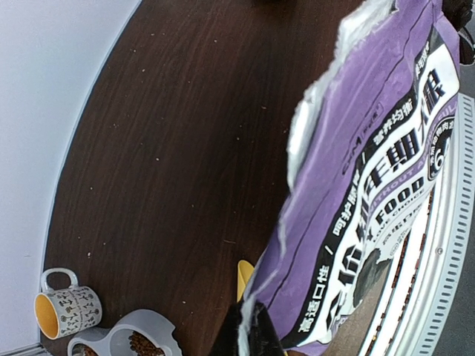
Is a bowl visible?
Yes.
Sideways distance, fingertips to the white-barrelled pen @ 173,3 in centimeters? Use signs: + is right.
No white-barrelled pen in view.
